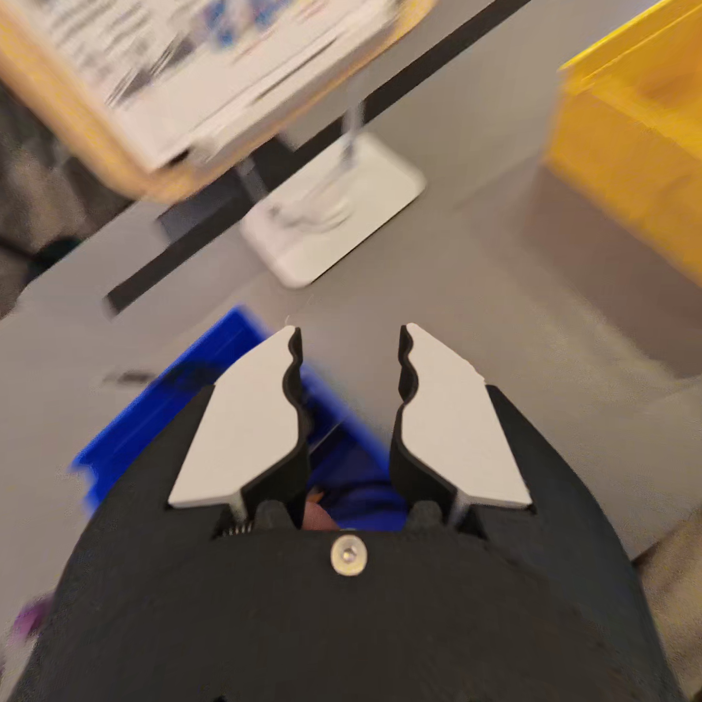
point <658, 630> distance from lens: 0.232 meters.
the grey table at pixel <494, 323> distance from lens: 0.321 meters.
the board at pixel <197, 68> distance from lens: 0.227 meters.
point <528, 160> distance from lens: 0.370 meters.
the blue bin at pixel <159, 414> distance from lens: 0.296 meters.
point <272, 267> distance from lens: 0.407 meters.
